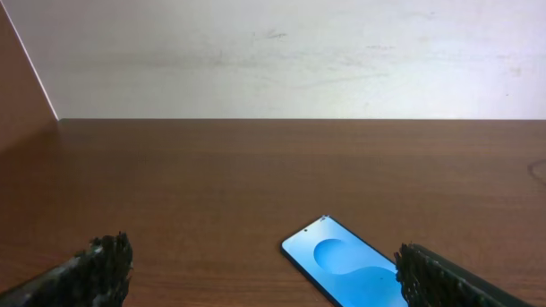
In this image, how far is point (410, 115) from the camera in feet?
1.975

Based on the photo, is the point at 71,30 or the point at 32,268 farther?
the point at 71,30

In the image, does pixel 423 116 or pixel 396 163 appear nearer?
pixel 396 163

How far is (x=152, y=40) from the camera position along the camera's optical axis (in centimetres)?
56.8

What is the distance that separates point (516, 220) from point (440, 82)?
312mm

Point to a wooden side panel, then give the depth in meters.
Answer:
[9,91], 0.560 meters

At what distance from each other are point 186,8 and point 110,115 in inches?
11.99

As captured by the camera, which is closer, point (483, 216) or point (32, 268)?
point (32, 268)

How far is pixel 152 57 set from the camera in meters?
0.585

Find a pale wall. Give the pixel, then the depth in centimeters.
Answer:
(278, 55), 56.3 centimeters

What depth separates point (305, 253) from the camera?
308mm

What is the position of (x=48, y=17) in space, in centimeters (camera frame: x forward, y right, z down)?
(56.1, -44.1, -26.7)

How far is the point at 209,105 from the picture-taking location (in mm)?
628

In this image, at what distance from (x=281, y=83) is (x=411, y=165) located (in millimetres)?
289

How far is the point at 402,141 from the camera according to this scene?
0.525 m

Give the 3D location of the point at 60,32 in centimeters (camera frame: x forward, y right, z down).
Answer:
(57.4, -42.7, -24.3)

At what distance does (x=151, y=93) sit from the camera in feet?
2.046

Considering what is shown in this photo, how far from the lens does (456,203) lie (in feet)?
1.229

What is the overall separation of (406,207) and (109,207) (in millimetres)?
391
